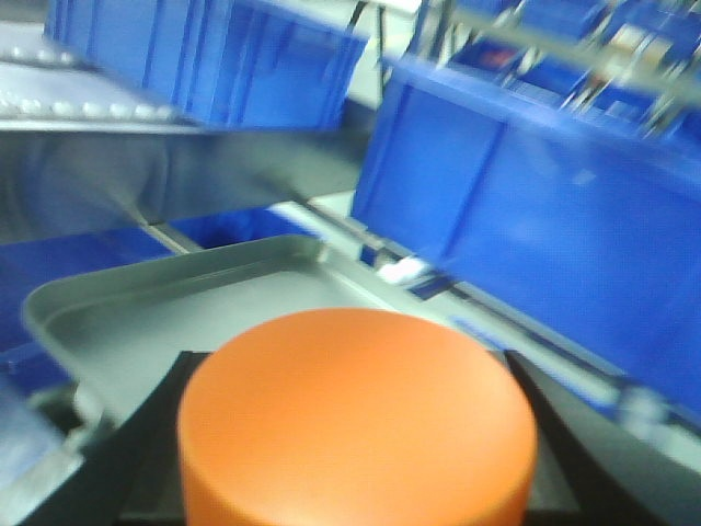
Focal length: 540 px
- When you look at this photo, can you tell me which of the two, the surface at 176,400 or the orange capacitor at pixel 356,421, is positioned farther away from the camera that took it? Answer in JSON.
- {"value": "surface at 176,400"}
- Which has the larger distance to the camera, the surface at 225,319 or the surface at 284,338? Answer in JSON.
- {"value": "surface at 225,319"}
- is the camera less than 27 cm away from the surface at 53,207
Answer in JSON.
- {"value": false}
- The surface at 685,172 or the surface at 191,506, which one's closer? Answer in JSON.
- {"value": "surface at 191,506"}
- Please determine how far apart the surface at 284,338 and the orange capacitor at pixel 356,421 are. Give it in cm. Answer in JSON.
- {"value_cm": 2.3}
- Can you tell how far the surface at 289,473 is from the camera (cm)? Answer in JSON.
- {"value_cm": 6.4}
